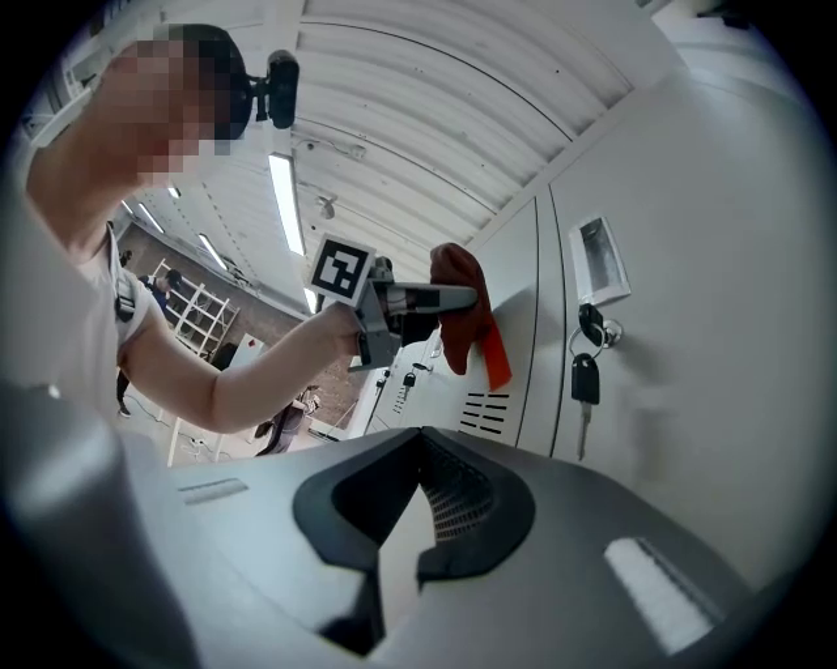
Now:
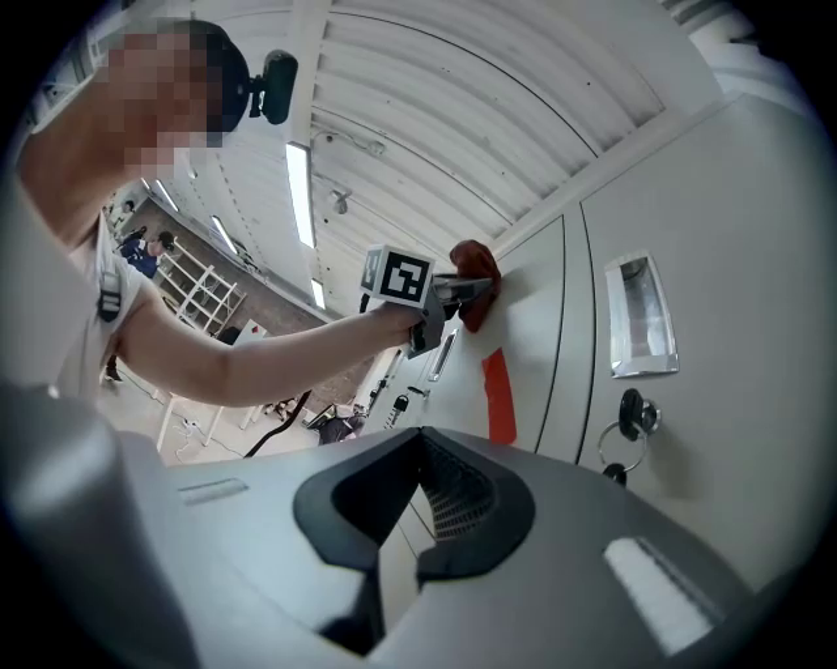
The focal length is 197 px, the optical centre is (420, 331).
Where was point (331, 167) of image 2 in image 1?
[315, 174]
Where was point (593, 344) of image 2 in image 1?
[563, 295]
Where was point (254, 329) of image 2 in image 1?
[251, 343]
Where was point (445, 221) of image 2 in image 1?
[432, 217]
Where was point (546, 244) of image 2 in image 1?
[521, 225]
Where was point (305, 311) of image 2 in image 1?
[299, 320]
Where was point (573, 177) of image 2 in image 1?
[550, 162]
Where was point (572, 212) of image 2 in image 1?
[542, 192]
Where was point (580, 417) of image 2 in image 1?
[558, 351]
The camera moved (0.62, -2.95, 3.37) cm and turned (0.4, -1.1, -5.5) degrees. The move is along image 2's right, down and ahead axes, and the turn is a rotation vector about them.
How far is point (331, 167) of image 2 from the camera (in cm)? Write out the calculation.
Same point in image 1: (315, 174)
Lens distortion: too large to triangulate
Depth ≈ 138.7 cm
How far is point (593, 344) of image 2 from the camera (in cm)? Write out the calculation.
Same point in image 1: (563, 295)
Lens distortion: too large to triangulate
Depth ≈ 12.2 cm
